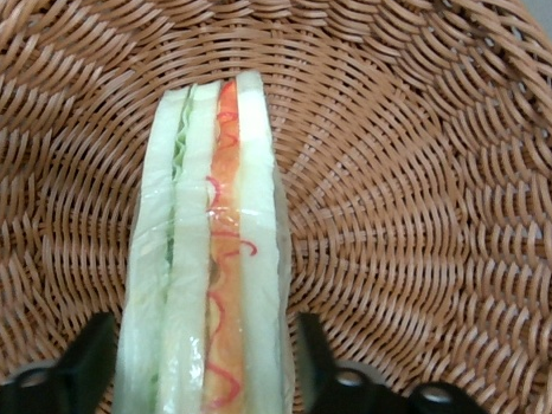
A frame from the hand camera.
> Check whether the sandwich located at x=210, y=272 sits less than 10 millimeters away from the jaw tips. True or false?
false
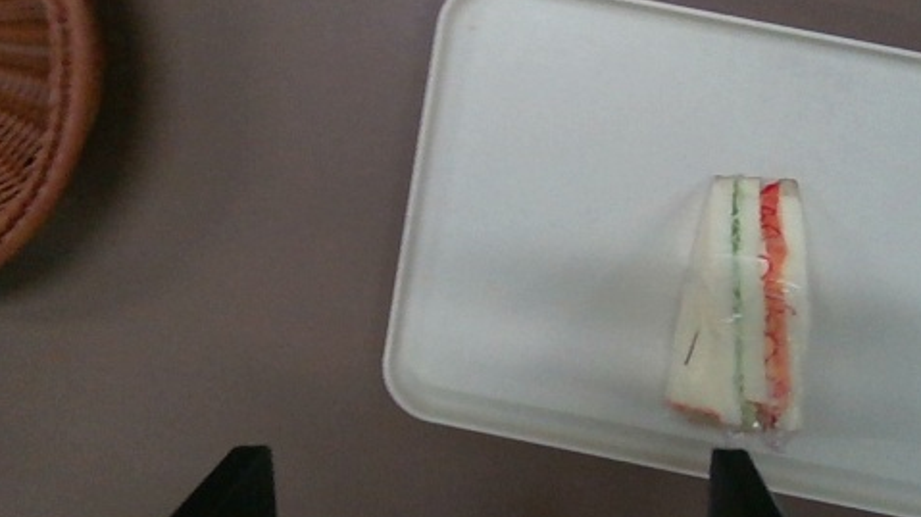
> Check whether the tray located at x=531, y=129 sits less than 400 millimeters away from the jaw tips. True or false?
true
